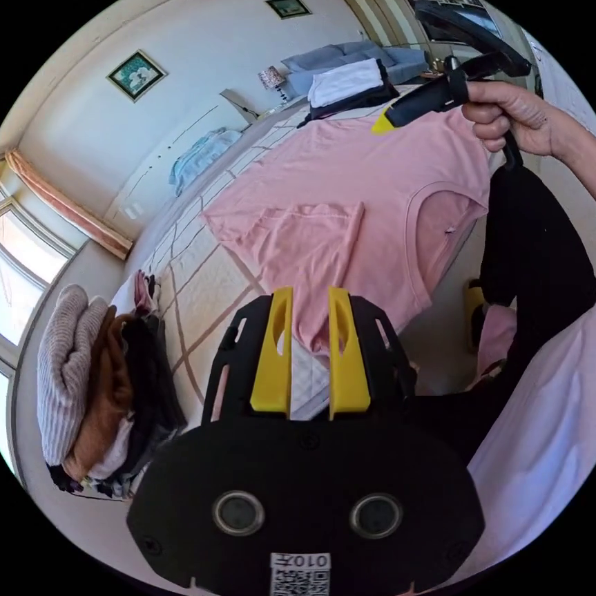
[INFO] pink short-sleeve cotton T-shirt (x, y): (354,217)
[INFO] pixel (420,170) distance from lens: 10 inches
[INFO] pixel (423,238) camera depth: 10 inches
